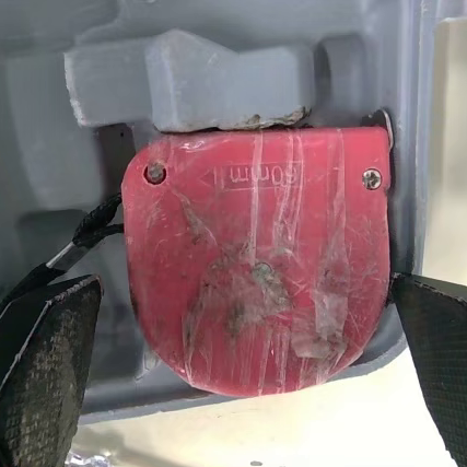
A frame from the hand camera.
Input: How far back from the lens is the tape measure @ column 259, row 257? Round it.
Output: 9 centimetres
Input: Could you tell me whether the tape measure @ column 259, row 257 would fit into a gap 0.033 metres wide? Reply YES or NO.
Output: NO
